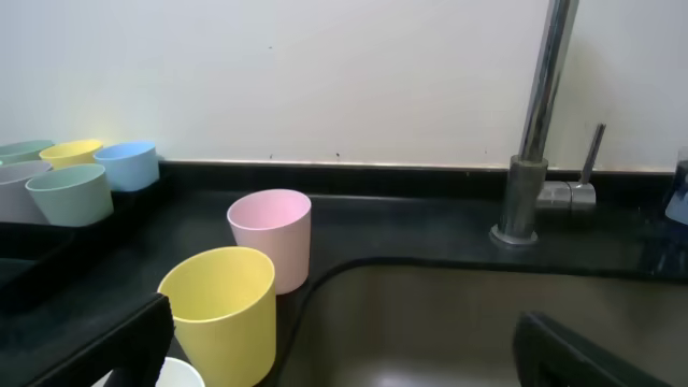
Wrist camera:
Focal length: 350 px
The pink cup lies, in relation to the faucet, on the left side of it in the image.
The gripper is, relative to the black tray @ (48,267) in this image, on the right.
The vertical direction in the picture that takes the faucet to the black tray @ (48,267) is down.
